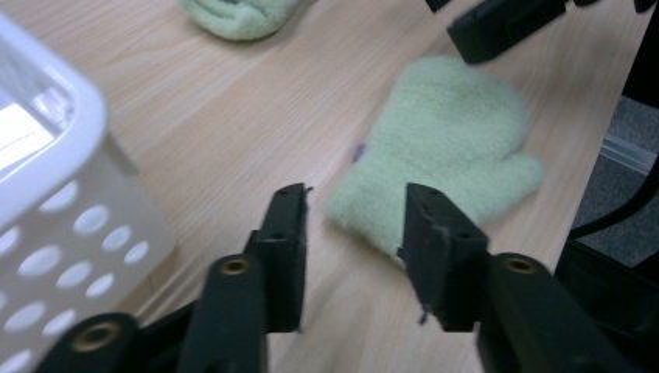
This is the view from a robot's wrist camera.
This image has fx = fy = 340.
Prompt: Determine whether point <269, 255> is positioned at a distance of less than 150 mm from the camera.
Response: yes

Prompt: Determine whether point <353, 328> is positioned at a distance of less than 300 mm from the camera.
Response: yes

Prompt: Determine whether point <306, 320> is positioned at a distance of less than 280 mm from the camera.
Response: yes

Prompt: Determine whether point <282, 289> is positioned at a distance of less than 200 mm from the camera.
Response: yes

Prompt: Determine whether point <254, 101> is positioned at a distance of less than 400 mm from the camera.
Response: yes

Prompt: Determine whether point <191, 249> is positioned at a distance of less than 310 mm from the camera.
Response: yes

